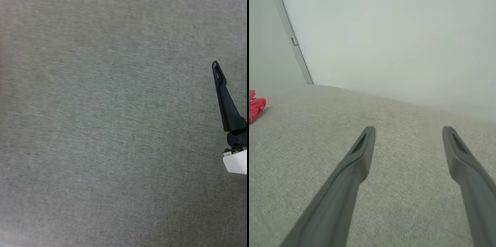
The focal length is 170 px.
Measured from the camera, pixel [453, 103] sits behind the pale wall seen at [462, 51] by 0.082m.
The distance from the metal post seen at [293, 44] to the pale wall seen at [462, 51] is 0.775m.
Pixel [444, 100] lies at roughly 0.476m from the camera.
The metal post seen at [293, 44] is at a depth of 0.852m.
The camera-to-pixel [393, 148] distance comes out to 0.232m.
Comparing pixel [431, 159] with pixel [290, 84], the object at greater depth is pixel [290, 84].
